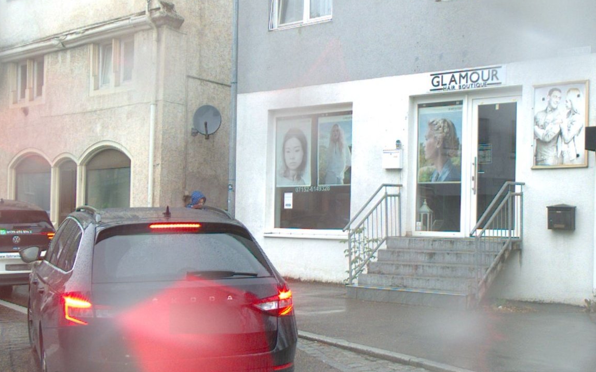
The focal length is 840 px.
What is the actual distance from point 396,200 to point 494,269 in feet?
9.25

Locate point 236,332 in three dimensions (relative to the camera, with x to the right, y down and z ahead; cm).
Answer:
(-39, 90, 540)

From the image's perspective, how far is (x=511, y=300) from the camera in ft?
41.3

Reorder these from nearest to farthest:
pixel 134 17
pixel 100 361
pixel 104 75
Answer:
pixel 100 361
pixel 134 17
pixel 104 75

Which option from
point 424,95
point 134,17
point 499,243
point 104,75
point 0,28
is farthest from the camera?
point 0,28

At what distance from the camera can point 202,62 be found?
20360 millimetres

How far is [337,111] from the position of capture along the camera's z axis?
629 inches

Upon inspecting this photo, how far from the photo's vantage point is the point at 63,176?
73.5ft

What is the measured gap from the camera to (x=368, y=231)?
15.2 m

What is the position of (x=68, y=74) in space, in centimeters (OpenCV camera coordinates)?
(-600, -277, 2203)

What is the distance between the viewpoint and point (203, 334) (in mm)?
5300

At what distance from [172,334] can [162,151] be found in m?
14.2

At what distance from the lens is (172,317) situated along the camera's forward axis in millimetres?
5302

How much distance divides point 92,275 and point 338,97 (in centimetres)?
1097

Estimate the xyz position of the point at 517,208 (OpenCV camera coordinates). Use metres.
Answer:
(3.53, 0.34, 13.45)

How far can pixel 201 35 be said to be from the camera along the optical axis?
20.3 m

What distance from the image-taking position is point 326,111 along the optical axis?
53.0 feet

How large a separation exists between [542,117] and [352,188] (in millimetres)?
3769

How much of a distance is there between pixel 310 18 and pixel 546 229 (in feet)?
20.9

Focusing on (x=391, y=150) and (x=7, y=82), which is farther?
(x=7, y=82)

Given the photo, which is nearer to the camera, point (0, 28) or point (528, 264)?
point (528, 264)

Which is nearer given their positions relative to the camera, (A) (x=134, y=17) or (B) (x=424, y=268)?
(B) (x=424, y=268)

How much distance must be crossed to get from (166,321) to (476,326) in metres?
5.88
